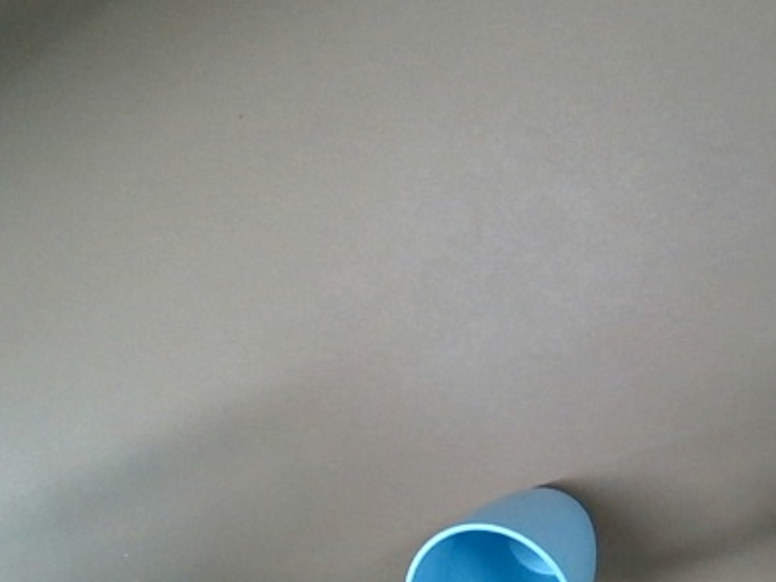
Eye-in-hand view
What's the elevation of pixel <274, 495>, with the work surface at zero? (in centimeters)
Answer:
Roughly 0.0 cm.
